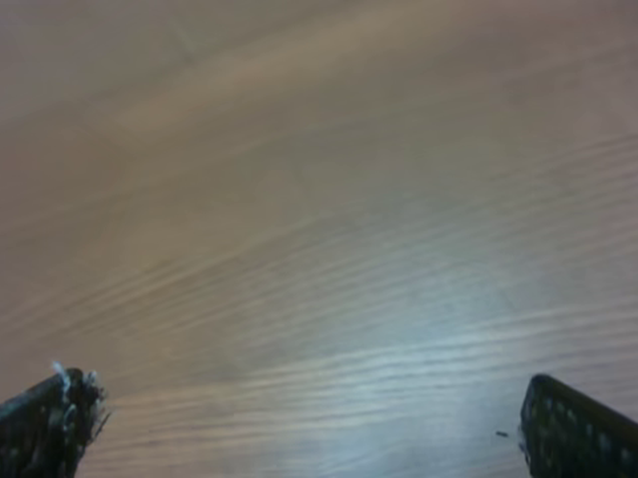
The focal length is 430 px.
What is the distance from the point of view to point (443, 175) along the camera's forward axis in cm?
37.5

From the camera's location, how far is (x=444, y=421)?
0.300m

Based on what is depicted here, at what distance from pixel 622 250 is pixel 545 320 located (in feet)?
0.253

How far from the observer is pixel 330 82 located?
17.94 inches

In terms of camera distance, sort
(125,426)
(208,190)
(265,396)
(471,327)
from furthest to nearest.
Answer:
(208,190)
(125,426)
(265,396)
(471,327)

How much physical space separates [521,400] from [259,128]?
1.132 ft

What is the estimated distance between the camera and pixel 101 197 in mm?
484

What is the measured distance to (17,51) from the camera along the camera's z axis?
47.4 cm

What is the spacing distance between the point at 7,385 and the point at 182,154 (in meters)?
0.289

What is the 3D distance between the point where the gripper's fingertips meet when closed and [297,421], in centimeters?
25.5

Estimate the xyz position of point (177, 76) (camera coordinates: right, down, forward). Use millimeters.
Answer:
(-175, -201, 528)

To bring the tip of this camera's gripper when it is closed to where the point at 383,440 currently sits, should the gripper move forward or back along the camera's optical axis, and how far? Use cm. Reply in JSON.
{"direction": "forward", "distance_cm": 21.1}

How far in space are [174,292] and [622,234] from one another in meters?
0.373

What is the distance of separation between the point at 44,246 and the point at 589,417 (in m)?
0.537

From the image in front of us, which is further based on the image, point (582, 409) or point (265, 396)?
point (265, 396)

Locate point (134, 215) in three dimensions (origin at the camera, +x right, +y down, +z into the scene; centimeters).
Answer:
(-19.7, -2.5, 45.8)

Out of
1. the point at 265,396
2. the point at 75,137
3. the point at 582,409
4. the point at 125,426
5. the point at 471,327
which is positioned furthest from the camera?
the point at 75,137

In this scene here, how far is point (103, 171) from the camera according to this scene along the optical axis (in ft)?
1.641

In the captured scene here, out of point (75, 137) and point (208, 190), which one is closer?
point (208, 190)

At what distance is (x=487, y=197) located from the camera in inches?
14.01

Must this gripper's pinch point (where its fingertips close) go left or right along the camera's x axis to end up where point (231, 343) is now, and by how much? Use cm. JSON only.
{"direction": "left", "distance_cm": 7.3}

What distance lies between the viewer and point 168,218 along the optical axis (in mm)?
444

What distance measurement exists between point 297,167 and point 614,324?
11.33 inches

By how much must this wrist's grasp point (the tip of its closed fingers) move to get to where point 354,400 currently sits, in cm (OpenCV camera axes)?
(2.7, 8.6, 22.7)

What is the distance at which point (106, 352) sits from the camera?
399 millimetres

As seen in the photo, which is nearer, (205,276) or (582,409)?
(582,409)

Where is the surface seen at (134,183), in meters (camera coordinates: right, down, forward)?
(-0.205, -0.062, 0.477)
